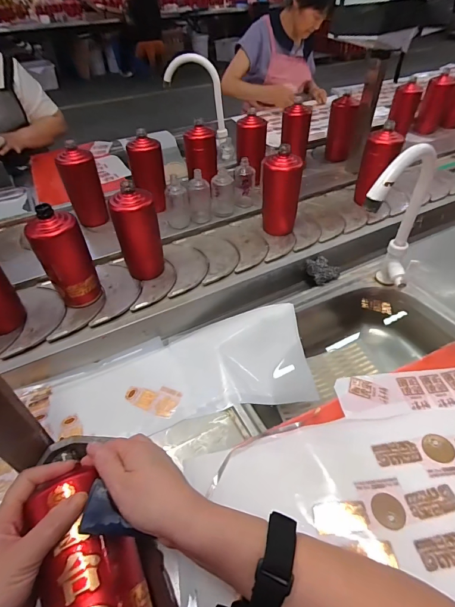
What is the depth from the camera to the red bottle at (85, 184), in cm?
80.9
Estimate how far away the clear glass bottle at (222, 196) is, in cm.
83.9
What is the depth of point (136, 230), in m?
0.633
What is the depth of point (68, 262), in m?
0.581
